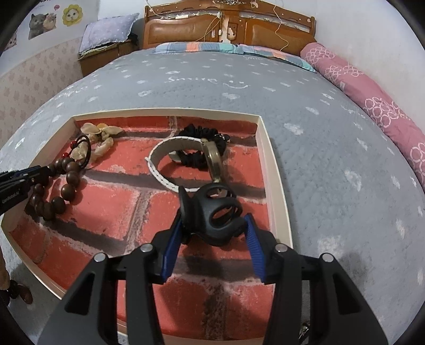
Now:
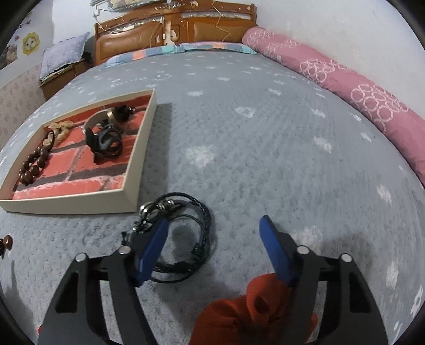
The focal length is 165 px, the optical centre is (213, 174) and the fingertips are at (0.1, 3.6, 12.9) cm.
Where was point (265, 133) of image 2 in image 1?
[374, 219]
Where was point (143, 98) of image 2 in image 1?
[240, 124]
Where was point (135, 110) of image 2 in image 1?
[230, 141]
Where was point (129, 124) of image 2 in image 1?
[226, 168]
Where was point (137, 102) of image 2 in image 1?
[231, 127]
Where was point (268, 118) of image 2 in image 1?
[372, 192]
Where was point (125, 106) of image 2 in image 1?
[216, 132]
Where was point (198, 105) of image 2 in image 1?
[308, 155]
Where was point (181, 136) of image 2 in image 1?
[306, 213]
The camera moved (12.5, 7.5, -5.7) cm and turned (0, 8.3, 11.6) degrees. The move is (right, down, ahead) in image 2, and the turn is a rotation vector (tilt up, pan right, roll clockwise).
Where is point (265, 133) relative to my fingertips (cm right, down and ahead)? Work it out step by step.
Same point in image 1: (374, 219)
Lens distortion: too large to triangulate
Estimated depth ≈ 22.1 cm
Right of the camera ≈ 7.4 cm
Down from the camera ≈ -5.8 cm
Offset = (right, down, depth) − fingertips = (7.4, -5.8, 22.1) − (0.1, 3.6, 12.9) = (7.3, -9.4, 9.2) cm
Between the fingers? no
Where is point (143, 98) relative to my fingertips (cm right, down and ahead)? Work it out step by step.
Same point in image 1: (240, 124)
Lens distortion: too large to triangulate
Estimated depth ≈ 26.9 cm
Right of the camera ≈ -13.2 cm
Down from the camera ≈ -14.5 cm
Offset = (right, down, depth) − fingertips = (-13.2, -14.5, 26.9) − (0.1, 3.6, 12.9) = (-13.3, -18.1, 14.0) cm
Between the fingers? no
